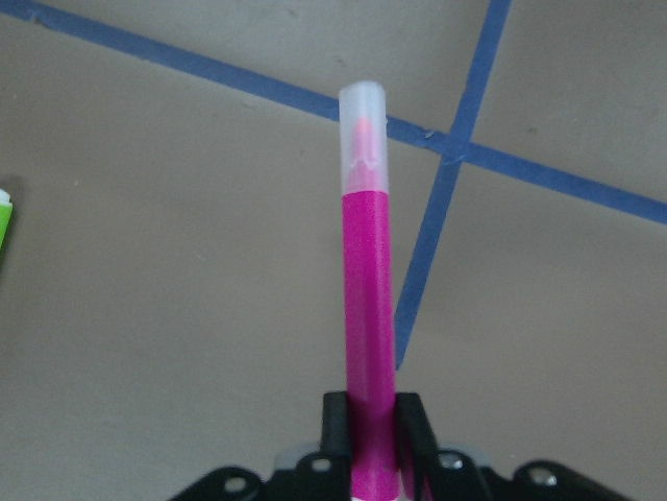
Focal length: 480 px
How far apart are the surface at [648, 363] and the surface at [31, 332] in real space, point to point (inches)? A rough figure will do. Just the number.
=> 11
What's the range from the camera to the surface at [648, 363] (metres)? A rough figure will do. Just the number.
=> 0.22
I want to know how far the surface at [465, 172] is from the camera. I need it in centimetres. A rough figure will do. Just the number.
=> 23
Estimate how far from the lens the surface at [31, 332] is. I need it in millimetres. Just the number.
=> 216
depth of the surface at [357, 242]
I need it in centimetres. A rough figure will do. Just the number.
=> 15
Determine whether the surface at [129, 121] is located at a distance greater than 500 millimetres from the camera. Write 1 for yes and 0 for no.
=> 0
